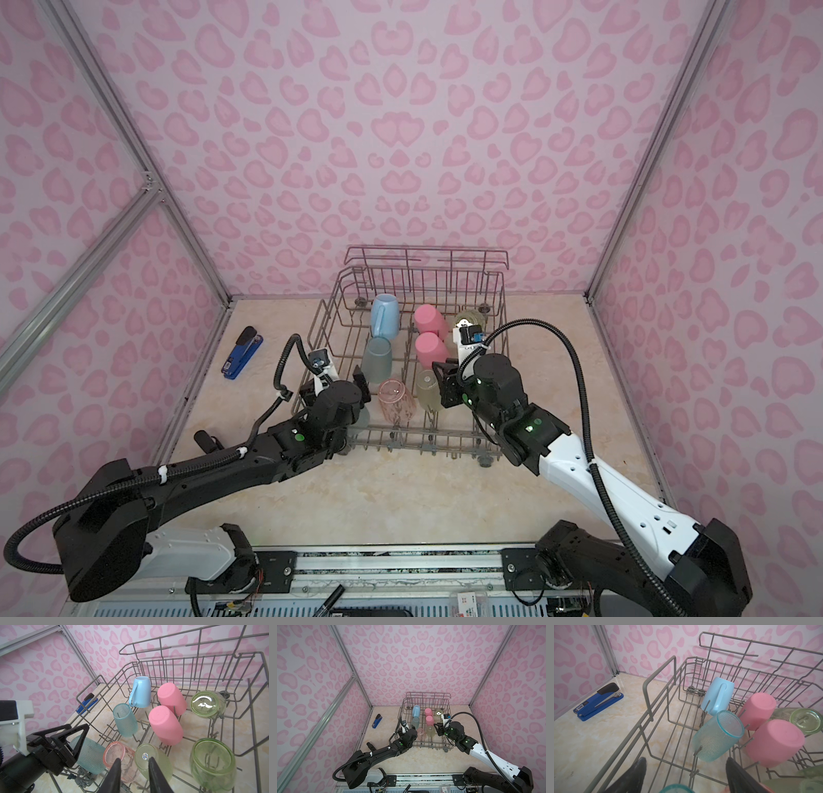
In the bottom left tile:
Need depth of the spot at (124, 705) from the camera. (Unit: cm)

31.0cm.

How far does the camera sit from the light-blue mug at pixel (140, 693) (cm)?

36.6cm, roughly.

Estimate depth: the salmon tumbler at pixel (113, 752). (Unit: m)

The salmon tumbler at pixel (113, 752) sits about 0.241m away.

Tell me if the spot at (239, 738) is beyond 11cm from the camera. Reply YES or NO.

YES

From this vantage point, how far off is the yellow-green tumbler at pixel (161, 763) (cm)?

That's 19.5cm.

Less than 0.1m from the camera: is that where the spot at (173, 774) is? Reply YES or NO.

NO

